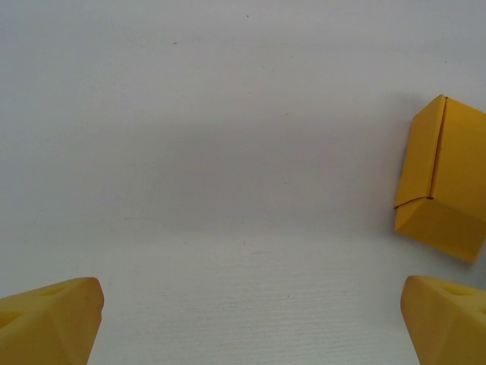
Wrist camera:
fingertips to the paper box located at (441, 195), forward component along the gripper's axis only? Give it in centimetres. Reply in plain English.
12.1 centimetres or so.
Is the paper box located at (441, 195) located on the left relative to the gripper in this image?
no
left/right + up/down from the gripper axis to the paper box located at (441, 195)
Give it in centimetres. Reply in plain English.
Go 14.1 centimetres right and 3.0 centimetres down.
